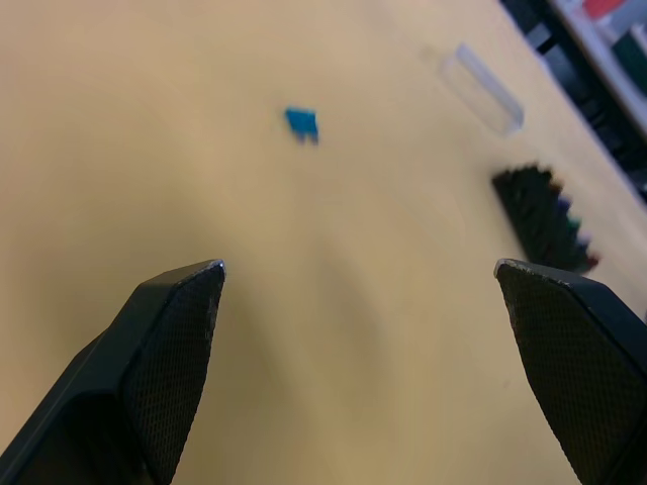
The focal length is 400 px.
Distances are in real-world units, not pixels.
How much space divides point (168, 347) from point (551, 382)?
72mm

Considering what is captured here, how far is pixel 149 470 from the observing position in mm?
63

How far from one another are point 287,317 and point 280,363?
0.02m

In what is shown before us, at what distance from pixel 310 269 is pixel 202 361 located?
0.10 m

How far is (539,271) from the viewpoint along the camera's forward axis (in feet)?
0.28

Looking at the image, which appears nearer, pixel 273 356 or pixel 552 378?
pixel 552 378

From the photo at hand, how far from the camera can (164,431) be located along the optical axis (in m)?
0.07

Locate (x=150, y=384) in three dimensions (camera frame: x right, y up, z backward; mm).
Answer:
(-28, -22, -62)

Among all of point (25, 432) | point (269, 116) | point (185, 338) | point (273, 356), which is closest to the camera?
point (25, 432)

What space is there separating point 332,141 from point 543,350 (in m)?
0.18

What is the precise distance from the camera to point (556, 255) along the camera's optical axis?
0.29 m

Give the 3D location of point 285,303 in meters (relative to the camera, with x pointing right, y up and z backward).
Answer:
(-0.016, -0.024, -0.159)

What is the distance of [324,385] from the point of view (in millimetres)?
151

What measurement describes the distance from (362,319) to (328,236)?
1.69 inches

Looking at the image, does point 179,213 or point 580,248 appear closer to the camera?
point 179,213

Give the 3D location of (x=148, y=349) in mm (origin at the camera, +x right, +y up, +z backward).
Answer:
(-27, -16, -61)

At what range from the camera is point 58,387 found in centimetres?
5.6

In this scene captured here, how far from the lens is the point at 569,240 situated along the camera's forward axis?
0.29 m

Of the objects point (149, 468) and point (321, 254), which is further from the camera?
point (321, 254)

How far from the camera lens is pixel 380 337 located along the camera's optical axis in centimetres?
18.0

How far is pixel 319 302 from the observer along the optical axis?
0.560 feet

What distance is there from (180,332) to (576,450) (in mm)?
74

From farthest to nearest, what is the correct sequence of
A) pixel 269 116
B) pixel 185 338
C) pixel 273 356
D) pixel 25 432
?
pixel 269 116 → pixel 273 356 → pixel 185 338 → pixel 25 432
